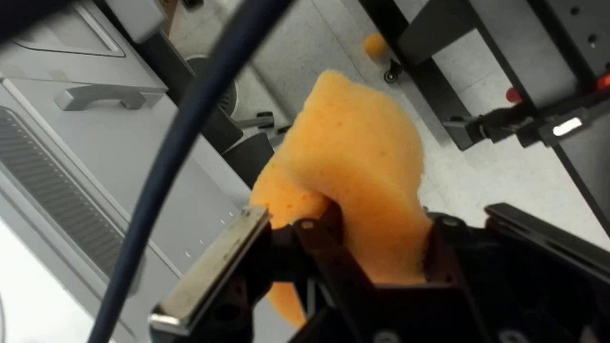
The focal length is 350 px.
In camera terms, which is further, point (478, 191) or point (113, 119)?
point (478, 191)

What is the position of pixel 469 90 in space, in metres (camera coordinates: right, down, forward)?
(0.481, -0.238, 1.019)

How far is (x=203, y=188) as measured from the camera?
0.445 meters

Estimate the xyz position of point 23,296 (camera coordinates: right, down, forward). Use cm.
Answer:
(-18.0, 8.0, 22.4)

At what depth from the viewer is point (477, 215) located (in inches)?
43.15

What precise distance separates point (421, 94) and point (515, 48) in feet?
2.268

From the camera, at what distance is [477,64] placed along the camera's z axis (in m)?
1.004

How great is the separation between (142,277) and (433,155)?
969 millimetres

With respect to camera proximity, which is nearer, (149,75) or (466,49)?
(149,75)

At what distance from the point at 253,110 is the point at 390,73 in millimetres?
437

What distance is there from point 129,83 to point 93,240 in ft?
0.975

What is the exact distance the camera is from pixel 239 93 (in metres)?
1.125

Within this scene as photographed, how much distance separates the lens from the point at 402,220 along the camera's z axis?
0.123 m

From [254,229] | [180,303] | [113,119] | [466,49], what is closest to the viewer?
[180,303]

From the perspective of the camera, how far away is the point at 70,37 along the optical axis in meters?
0.440

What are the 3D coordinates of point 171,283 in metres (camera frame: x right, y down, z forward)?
(-0.109, 0.092, 0.287)

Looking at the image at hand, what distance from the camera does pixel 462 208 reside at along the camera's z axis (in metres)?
1.097

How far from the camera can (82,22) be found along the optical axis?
19.76 inches

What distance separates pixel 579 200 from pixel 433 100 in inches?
22.00

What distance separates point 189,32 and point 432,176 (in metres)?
0.893

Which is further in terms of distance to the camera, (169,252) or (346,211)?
(169,252)

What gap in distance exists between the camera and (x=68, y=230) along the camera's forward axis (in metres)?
0.241

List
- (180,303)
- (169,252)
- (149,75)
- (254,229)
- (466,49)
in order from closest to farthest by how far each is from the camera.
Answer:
(180,303), (254,229), (169,252), (149,75), (466,49)
